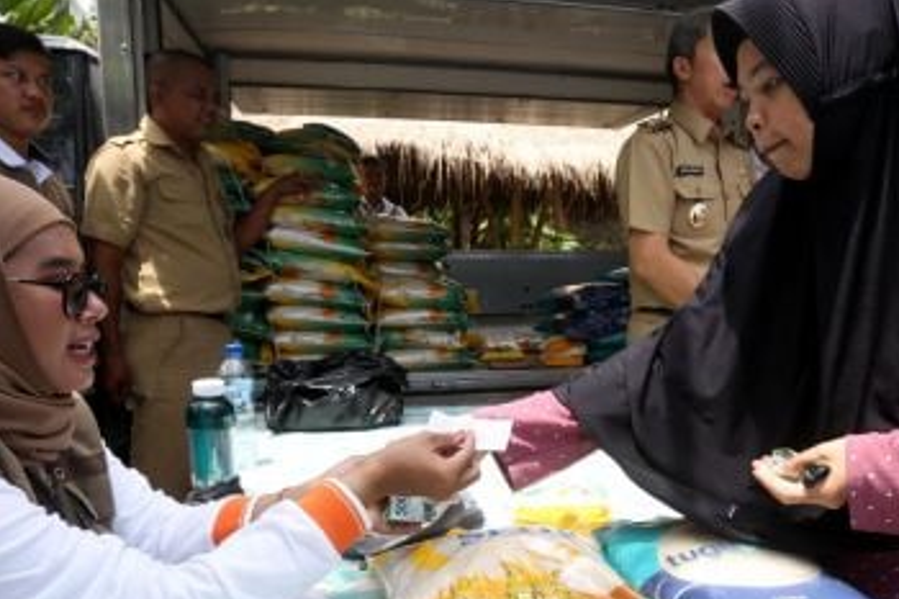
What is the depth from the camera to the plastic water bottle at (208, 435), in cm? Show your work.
Edges: (208, 377), (213, 490)
Physical size parallel to the image plane ~ 29.5 cm
Size in the image = sqrt((213 - 208)**2 + (490 - 377)**2) = 113 px
Focal length ~ 860 px
Distance = focal length * physical size / size in the image = 860 * 29.5 / 113 = 224.5 cm
